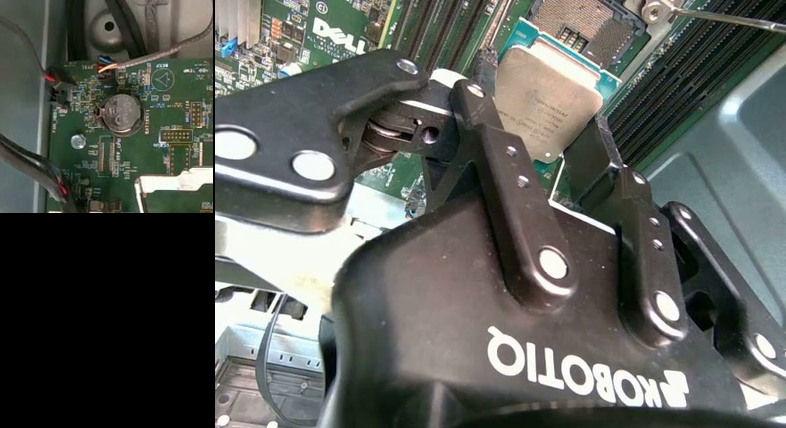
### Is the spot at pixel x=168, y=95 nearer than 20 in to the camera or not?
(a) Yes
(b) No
(a)

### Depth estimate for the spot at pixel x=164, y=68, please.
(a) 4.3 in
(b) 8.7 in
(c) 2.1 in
(b)

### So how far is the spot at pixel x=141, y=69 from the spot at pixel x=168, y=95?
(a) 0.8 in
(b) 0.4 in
(a)

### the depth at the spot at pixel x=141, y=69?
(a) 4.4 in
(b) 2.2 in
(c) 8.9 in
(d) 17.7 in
(c)

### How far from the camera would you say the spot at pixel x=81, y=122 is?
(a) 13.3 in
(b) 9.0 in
(b)

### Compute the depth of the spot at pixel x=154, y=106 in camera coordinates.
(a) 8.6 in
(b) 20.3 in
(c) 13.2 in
(a)

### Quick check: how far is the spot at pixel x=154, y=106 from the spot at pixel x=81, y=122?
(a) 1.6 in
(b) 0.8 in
(a)

